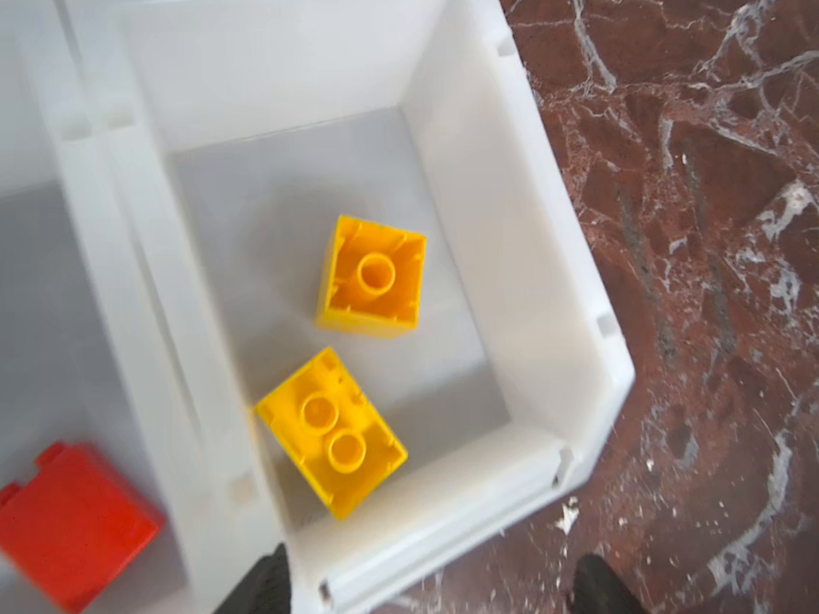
Operator: Across the image, toward the yellow brick at <324, 422>, which way does the red lego at <72, 525> need to go? Left or right?
a: right b: left
Robot: a
Operator: Toward the yellow brick at <324, 422>, does the red lego at <72, 525> need to move up or down in the image?
a: down b: up
Robot: b
